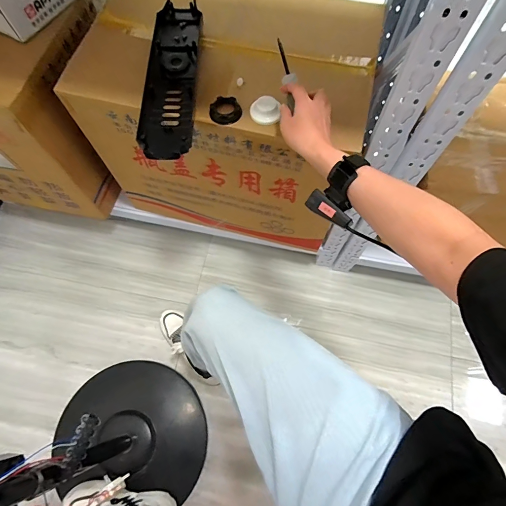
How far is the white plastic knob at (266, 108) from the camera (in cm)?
58.8
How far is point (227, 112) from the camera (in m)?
0.597
